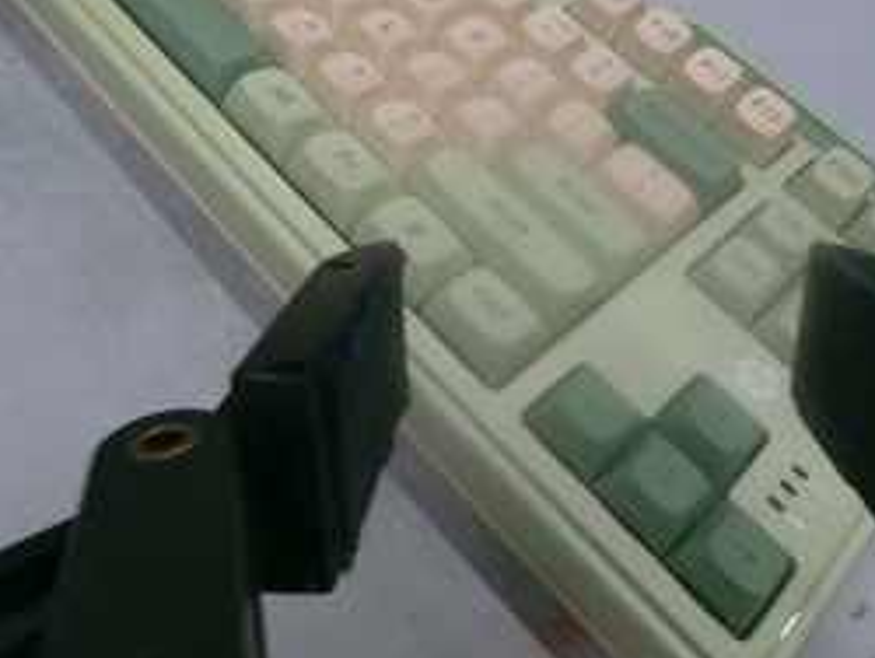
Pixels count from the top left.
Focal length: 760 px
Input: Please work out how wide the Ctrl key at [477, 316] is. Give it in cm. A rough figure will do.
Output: That'd be about 2cm.
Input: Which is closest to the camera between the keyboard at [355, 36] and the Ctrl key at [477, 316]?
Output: The Ctrl key.
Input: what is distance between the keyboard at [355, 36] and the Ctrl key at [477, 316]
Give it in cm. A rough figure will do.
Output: I'd say 9cm.
